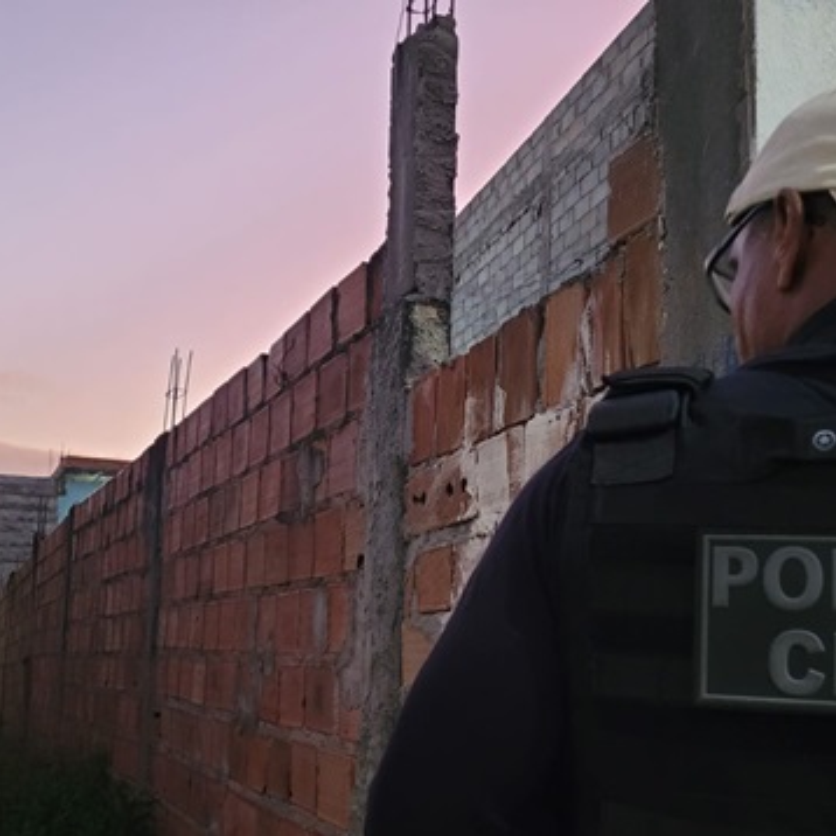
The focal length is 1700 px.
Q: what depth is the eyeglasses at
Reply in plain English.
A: Maybe 128 centimeters.
